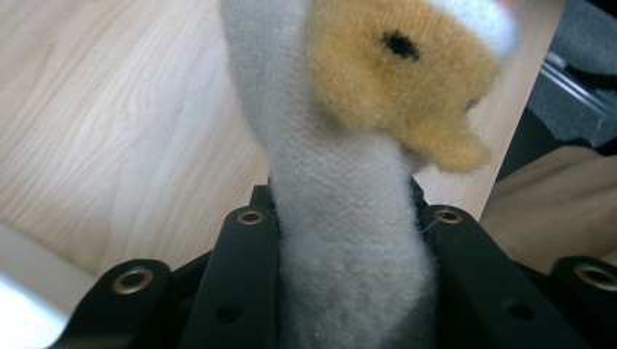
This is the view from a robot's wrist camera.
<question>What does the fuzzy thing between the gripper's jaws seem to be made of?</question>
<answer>It seems to be made of a soft, knitted, woolly fabric.</answer>
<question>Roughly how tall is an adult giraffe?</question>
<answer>About 4.5 to 5.5 metres</answer>
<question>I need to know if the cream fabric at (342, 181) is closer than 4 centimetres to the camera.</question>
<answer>No.</answer>
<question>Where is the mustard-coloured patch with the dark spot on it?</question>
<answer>On the grey fuzzy fabric</answer>
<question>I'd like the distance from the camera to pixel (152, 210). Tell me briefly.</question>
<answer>22.0 centimetres.</answer>
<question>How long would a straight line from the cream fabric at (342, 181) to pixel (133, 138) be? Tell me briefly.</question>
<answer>Approximately 21.0 centimetres.</answer>
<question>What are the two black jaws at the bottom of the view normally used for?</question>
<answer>They are used for gripping and holding objects.</answer>
